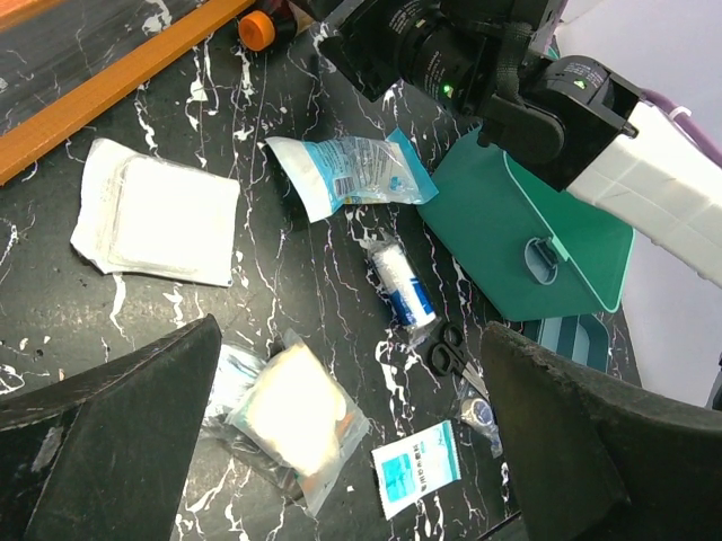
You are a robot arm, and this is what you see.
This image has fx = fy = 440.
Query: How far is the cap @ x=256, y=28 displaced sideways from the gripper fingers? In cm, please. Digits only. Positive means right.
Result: -8.2
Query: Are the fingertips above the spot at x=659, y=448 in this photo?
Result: yes
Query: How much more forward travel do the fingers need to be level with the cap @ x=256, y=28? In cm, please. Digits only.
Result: 31.4
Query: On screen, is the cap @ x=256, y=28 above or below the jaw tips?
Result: above
